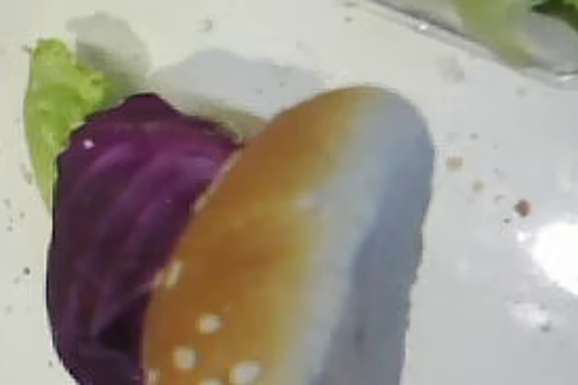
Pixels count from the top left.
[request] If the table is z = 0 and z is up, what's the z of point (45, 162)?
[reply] 30 mm.
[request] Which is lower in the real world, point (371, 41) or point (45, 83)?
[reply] Point (371, 41).
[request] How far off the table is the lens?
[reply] 243 mm.
